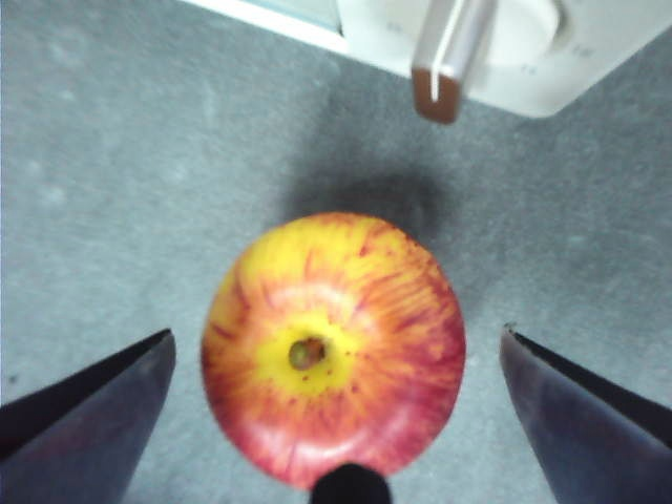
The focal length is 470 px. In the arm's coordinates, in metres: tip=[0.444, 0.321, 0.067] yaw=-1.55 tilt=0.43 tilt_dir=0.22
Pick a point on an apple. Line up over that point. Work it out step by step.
Apple: pixel (332, 351)
Where the gripper would land: (343, 341)
Gap right in the picture ≈ 0.000 m
Gap up in the picture ≈ 0.002 m
Picture right, in the arm's axes = (cos(yaw), sin(yaw)) = (cos(-1.55), sin(-1.55)) = (0.021, -1.000)
Picture up, in the arm's axes = (-sin(yaw), cos(yaw)) = (1.000, 0.021)
Move = gap right · picture right + gap up · picture up = 0.000 · (0.021, -1.000) + 0.002 · (1.000, 0.021) = (0.002, 0.000) m
Goal = tip + move = (0.444, 0.321) + (0.002, 0.000) = (0.446, 0.321) m
Length of the move = √(0.002² + 0.000²) = 0.002 m
Already lined up (within 0.02 m)? 0.002 < 0.02, so yes
